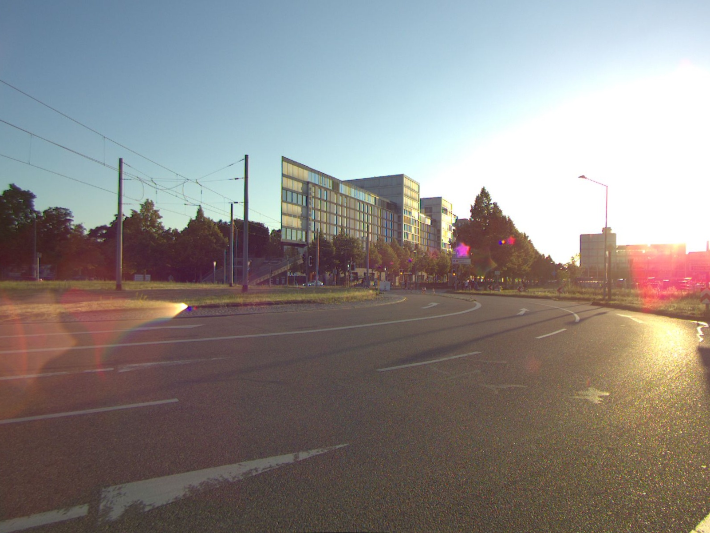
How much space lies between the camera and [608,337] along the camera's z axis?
10.6 meters

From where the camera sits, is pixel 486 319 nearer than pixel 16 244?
Yes

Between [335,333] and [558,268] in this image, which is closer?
[335,333]

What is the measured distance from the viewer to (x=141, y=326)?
10.4 m

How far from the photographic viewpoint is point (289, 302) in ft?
57.8

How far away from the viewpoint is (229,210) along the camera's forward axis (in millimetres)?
46799

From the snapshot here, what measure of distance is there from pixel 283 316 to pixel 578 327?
857 centimetres

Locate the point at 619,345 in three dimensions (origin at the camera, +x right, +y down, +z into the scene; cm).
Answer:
(572, 164, 956)

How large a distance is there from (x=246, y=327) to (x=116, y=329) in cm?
286

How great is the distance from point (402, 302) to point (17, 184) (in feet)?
256

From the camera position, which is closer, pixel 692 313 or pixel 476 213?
pixel 692 313

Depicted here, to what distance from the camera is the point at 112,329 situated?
9.71 m

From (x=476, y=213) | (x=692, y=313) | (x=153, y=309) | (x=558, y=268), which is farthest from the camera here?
(x=476, y=213)

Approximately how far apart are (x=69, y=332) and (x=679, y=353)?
12.5m

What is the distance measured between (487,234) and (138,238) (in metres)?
51.8

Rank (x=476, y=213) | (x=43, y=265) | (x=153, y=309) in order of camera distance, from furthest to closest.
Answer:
(x=43, y=265) → (x=476, y=213) → (x=153, y=309)

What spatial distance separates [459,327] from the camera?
1173cm

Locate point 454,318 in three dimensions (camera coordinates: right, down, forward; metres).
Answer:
(3.16, 1.59, 13.96)

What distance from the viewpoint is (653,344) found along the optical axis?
9.80m

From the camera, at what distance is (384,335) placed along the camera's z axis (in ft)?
32.7

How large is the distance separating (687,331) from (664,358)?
6.05 meters

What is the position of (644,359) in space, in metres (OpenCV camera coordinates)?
(5.28, 1.63, 8.09)

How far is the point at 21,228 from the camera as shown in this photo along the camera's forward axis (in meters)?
73.5
